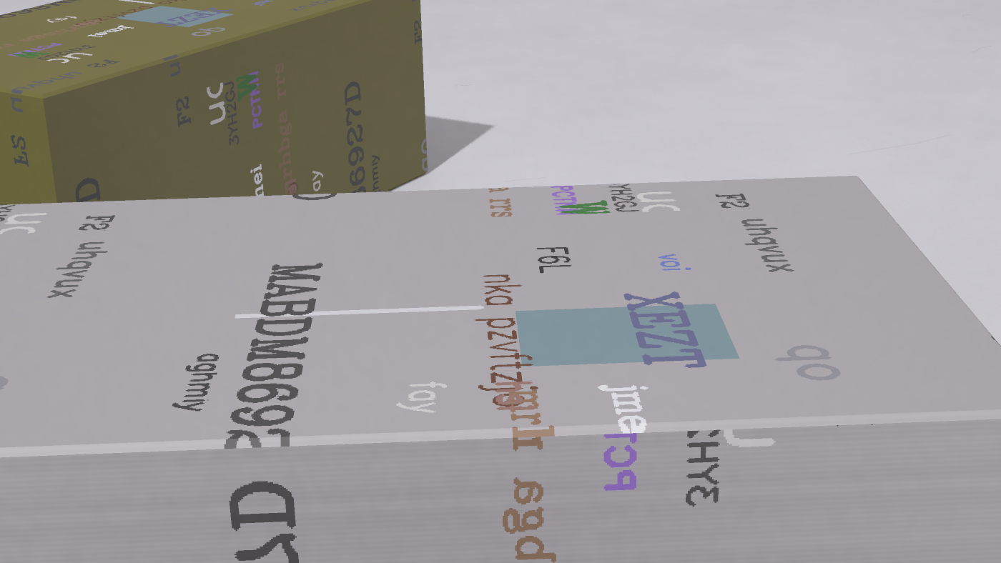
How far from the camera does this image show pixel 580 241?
8.97 inches

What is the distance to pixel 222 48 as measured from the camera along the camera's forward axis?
0.39 m

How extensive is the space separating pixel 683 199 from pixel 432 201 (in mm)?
40

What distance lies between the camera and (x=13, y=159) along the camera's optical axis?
35.2 cm

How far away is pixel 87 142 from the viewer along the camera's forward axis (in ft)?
1.16

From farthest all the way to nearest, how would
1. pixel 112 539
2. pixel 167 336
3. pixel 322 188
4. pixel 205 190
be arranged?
pixel 322 188 → pixel 205 190 → pixel 167 336 → pixel 112 539

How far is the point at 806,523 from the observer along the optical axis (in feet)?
0.58

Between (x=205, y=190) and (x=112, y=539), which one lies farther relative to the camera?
(x=205, y=190)

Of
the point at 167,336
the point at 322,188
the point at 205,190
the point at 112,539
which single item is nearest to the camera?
the point at 112,539

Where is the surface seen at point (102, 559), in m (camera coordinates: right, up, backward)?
(-0.045, -0.031, -0.175)

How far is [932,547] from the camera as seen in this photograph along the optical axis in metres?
0.18

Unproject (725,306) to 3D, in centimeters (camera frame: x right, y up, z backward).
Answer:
(3.0, -0.3, -20.4)

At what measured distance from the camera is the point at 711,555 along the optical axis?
0.18 m

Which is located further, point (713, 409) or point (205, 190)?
point (205, 190)

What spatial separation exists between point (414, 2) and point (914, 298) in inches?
10.81

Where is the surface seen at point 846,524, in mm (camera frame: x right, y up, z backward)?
(40, -28, -177)

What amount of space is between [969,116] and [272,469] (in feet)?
1.32

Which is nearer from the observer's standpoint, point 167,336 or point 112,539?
point 112,539

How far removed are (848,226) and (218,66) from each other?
0.20 meters

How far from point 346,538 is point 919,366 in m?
0.07

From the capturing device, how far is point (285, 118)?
0.41 meters

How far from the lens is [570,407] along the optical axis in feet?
0.58

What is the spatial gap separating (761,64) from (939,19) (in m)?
0.12
